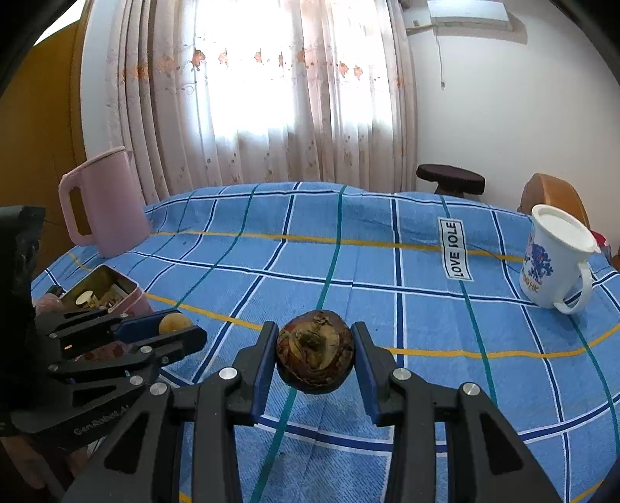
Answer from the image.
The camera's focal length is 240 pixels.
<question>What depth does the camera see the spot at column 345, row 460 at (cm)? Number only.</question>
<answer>9.8</answer>
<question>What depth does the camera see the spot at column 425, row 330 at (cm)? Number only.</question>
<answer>18.1</answer>
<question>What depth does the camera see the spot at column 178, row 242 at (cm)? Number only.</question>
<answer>38.1</answer>
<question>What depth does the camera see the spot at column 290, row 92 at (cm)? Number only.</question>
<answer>116.4</answer>
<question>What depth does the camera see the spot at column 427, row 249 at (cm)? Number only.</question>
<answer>27.8</answer>
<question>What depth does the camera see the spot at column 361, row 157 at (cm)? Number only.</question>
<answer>172.5</answer>
